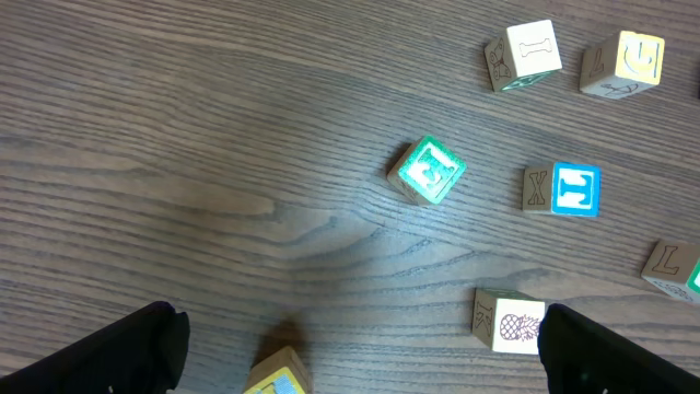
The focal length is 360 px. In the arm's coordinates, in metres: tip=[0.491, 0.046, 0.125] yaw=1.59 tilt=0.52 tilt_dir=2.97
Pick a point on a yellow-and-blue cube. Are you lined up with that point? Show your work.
Yellow-and-blue cube: at (278, 375)
Going straight down, the gripper lands at: (327, 263)
Gap right in the picture: about -0.027 m
Gap up in the picture: about -0.055 m
Picture right, in the arm's axes = (cos(yaw), sin(yaw)) = (cos(1.59), sin(1.59)) = (-0.019, 1.000)
Picture up, in the arm's axes = (-sin(yaw), cos(yaw)) = (-1.000, -0.019)
Move = gap right * picture right + gap up * picture up = -0.027 * (-0.019, 1.000) + (-0.055) * (-1.000, -0.019) = (0.056, -0.026) m
Goal = tip + move = (0.491, 0.046) + (0.056, -0.026) = (0.547, 0.020) m
Length of the move = sqrt(0.056^2 + (-0.026)^2) = 0.062 m
Lined up (within 0.02 m)? 0.062 >= 0.02, so no
